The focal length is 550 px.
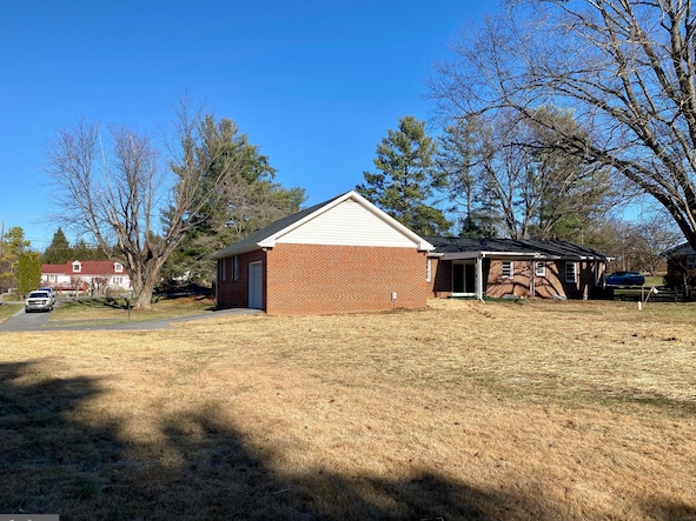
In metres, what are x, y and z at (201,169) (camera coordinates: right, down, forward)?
(-8.74, -5.43, 33.05)

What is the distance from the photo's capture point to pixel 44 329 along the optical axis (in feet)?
57.6

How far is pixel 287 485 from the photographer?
4.09 m

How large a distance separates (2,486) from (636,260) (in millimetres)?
72217

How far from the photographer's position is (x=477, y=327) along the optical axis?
1666cm

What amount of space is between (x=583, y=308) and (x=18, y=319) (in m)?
26.7

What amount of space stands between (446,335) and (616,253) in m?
49.1

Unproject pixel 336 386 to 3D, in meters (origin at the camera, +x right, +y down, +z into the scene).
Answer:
(-0.17, 1.79, 7.83)

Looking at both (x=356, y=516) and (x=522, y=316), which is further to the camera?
(x=522, y=316)

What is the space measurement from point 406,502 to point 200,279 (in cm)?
4233

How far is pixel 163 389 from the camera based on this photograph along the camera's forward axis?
24.7 feet

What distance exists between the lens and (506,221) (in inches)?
1873

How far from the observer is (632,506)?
375 cm

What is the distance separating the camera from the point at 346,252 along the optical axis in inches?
938

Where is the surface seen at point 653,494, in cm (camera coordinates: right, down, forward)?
(217, 167, 395)

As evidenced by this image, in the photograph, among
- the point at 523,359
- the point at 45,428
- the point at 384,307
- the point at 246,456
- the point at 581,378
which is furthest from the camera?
the point at 384,307

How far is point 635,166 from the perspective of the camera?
2226 cm

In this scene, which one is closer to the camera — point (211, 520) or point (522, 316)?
point (211, 520)

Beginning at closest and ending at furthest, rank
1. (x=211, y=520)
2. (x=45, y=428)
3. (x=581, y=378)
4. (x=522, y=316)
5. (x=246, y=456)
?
(x=211, y=520), (x=246, y=456), (x=45, y=428), (x=581, y=378), (x=522, y=316)

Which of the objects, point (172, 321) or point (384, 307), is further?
point (384, 307)

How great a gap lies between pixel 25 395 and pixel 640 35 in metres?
21.6

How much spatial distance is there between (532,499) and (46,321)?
2514cm

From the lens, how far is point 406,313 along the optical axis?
75.5ft
